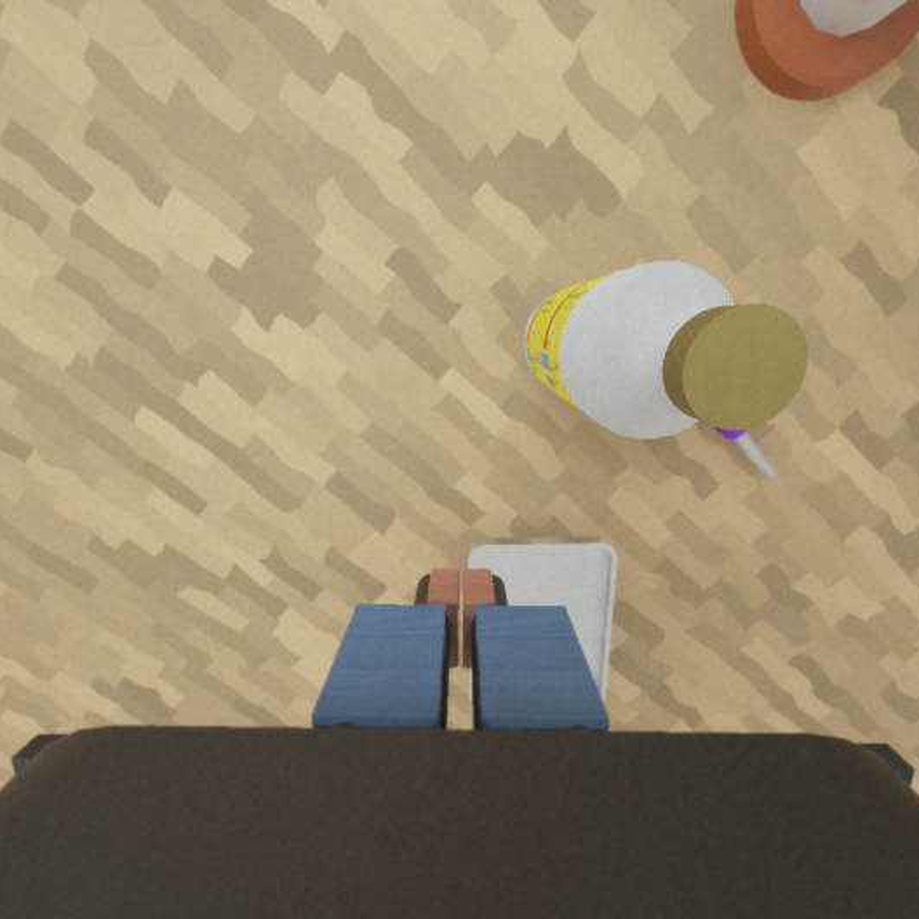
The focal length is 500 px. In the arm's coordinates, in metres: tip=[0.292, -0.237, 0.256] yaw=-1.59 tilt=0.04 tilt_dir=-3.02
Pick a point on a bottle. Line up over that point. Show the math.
Bottle: pixel (632, 338)
Where the gripper would land: (460, 444)
Gap right in the picture ≈ 0.052 m
Gap up in the picture ≈ 0.071 m
Picture right, in the arm's axes = (cos(yaw), sin(yaw)) = (cos(-1.59), sin(-1.59)) = (-0.019, -1.000)
Picture up, in the arm's axes = (-sin(yaw), cos(yaw)) = (1.000, -0.019)
Move = gap right × picture right + gap up × picture up = 0.052 × (-0.019, -1.000) + 0.071 × (1.000, -0.019) = (0.070, -0.053) m
Goal = tip + move = (0.292, -0.237) + (0.070, -0.053) = (0.362, -0.290) m
Distance to move = √(0.070² + (-0.053)²) = 0.088 m
Lined up to begin with (within 0.02 m)? 0.088 ≥ 0.02, so no
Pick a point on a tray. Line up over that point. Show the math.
Tray: pixel (559, 582)
Where the gripper would land: (460, 444)
Gap right in the picture ≈ 0.070 m
Gap up in the picture ≈ -0.099 m
Picture right, in the arm's axes = (cos(yaw), sin(yaw)) = (cos(-1.59), sin(-1.59)) = (-0.019, -1.000)
Picture up, in the arm's axes = (-sin(yaw), cos(yaw)) = (1.000, -0.019)
Move = gap right × picture right + gap up × picture up = 0.070 × (-0.019, -1.000) + (-0.099) × (1.000, -0.019) = (-0.100, -0.068) m
Goal = tip + move = (0.292, -0.237) + (-0.100, -0.068) = (0.192, -0.305) m
Distance to move = √((-0.100)² + (-0.068)²) = 0.121 m
Lined up to begin with (within 0.02 m)? 0.121 ≥ 0.02, so no
